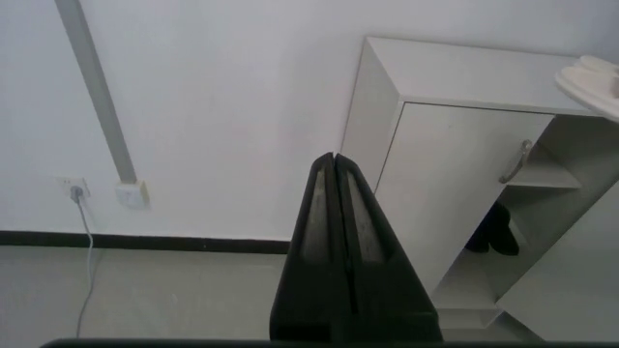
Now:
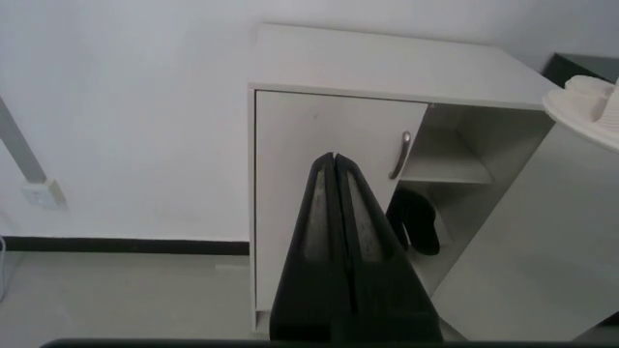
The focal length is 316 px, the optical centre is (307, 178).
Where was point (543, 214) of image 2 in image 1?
out of view
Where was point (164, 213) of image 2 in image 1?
[240, 213]
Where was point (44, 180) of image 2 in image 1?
[134, 181]
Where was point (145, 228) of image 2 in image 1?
[219, 228]
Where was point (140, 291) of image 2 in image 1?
[215, 288]
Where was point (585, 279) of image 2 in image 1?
out of view
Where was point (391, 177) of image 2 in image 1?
[502, 181]
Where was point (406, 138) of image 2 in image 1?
[527, 146]
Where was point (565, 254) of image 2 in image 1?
out of view
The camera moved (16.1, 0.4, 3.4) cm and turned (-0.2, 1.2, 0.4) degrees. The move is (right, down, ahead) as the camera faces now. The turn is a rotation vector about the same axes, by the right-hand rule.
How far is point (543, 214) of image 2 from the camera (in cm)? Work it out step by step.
Same point in image 1: out of view, so can't triangulate
Depth by eye: about 46.3 cm
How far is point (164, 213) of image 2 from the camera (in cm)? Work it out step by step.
Same point in image 1: (240, 213)
Lens distortion: small
Without the rotation = (240, 213) rotated by (0.2, -1.2, -0.4) degrees = (233, 213)
Disparity in x = 233 - 164 = 69 px
Pixels from centre = 233 - 307 = -74 px
Depth = (focal length * move right - pixels from centre * move ahead) / disparity = (316 * 16.1 - (-74) * 3.4) / 69 = (5087.6 - (-251.6)) / 69 = 5339.2 / 69 = 77.4 cm
